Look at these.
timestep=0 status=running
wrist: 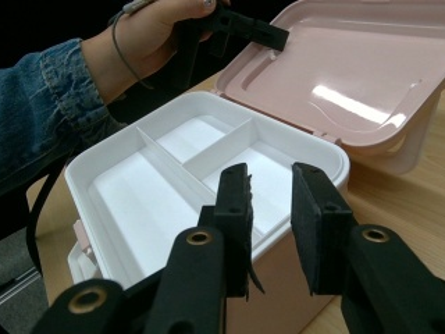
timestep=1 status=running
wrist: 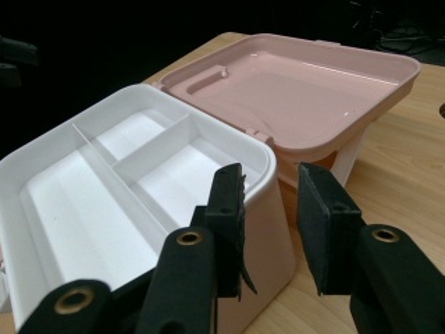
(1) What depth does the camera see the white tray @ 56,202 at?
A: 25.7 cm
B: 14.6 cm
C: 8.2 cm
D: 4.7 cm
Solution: A
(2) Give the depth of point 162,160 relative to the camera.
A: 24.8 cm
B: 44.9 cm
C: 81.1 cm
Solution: A
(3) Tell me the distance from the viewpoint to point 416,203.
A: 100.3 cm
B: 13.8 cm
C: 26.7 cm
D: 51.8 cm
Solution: C
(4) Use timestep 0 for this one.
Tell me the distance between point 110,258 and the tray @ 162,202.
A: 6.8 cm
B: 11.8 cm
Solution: A
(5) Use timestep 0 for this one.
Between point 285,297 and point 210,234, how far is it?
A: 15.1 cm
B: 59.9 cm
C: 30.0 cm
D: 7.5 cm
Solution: A
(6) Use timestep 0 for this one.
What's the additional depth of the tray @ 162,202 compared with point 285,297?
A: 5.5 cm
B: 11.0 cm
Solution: A
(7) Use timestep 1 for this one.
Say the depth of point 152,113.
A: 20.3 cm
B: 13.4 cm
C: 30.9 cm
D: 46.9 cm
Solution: C
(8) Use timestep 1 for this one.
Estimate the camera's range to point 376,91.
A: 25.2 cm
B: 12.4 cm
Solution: A
